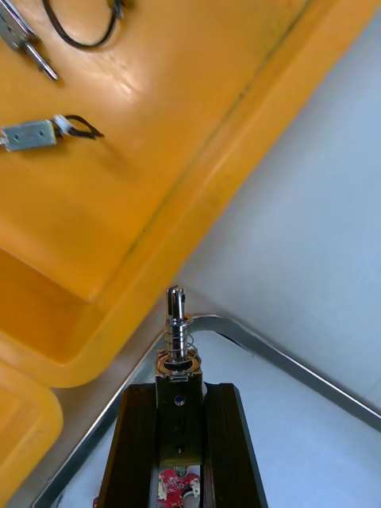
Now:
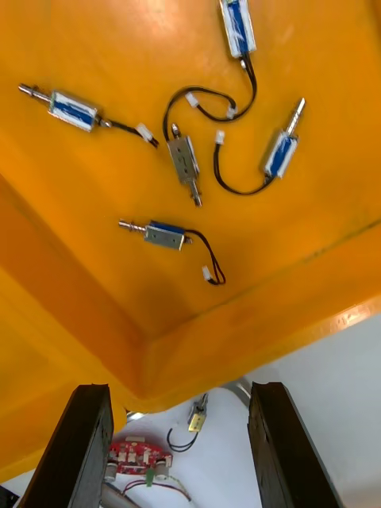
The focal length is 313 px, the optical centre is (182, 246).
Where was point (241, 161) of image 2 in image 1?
[86, 7]
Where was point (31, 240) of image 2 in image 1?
out of view
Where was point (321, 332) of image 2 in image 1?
[257, 138]
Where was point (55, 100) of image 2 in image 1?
out of view
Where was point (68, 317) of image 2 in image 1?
out of view
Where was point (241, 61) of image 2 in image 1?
out of view
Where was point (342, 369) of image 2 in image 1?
[371, 260]
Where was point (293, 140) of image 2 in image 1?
out of view
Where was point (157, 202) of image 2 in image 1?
[12, 102]
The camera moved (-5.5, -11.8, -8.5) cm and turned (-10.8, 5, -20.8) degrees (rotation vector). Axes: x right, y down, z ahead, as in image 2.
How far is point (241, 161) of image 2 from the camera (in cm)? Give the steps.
In image 1: (86, 7)
Lens distortion: small
With the camera's turn undone = (86, 7) rotated by (10.8, -5, 20.8) degrees = (158, -140)
Disparity in y = -140 - 161 = -301 px
Pixels from centre = -140 - 246 = -386 px
Depth = (focal length · move down - pixels from centre · move ahead) / disparity = (313 · (-11.8) - (-386) · (-8.5)) / (-301) = (-3693.4 - 3281) / (-301) = -6974.4 / (-301) = 23.2 cm
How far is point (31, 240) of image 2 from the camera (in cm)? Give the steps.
In image 1: out of view, so can't triangulate
Depth by eye ≈ 22.9 cm
